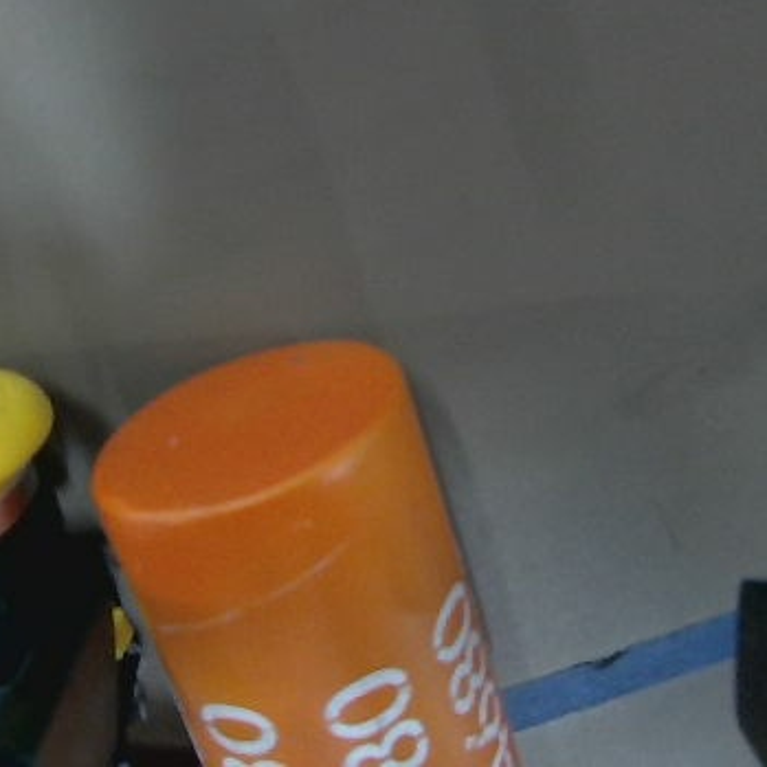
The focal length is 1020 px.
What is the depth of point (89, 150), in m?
0.157
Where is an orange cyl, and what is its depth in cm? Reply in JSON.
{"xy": [271, 502], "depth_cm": 12.7}
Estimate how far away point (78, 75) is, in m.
0.153
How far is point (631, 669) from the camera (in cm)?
18.7
